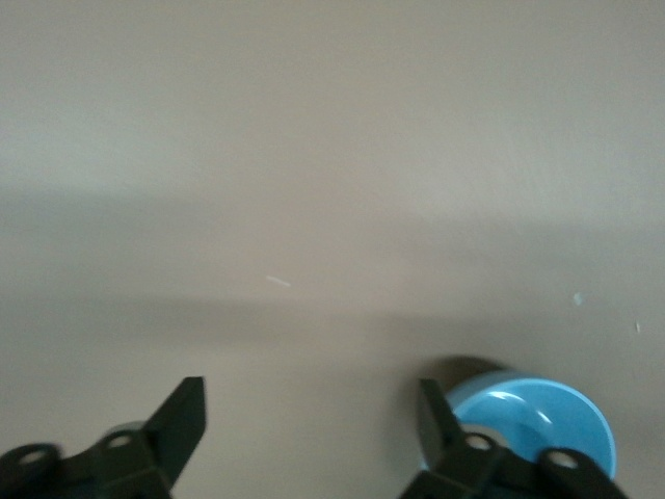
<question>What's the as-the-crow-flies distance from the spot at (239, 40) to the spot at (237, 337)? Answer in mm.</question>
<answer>209 mm</answer>
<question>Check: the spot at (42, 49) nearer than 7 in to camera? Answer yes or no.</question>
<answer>No</answer>
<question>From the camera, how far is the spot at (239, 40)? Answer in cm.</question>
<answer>27.0 cm</answer>
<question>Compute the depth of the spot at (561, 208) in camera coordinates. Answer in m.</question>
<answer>0.300 m</answer>
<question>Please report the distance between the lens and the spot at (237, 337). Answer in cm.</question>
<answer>30.0 cm</answer>
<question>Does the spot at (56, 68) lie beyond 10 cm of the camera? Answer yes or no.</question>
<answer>Yes</answer>
